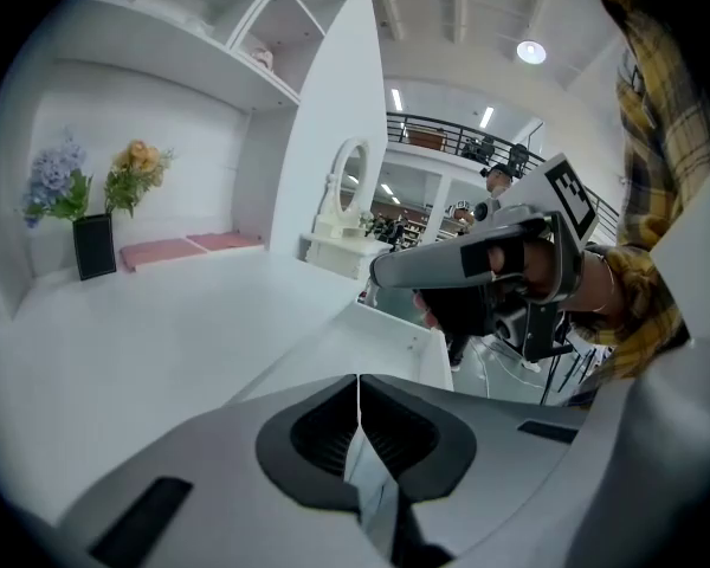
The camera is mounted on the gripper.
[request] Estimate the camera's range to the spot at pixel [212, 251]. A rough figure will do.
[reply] 40 cm
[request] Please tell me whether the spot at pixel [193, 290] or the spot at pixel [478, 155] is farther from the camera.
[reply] the spot at pixel [478, 155]
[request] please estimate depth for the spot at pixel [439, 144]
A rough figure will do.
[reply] 316 cm
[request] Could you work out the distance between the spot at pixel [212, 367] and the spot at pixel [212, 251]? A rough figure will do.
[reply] 39 cm
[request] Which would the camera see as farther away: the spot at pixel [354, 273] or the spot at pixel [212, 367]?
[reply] the spot at pixel [354, 273]
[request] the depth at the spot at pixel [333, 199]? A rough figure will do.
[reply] 121 cm
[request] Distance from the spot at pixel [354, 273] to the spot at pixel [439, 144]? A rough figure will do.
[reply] 413 cm
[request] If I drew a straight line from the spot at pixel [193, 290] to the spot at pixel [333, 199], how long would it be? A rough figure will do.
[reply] 115 cm
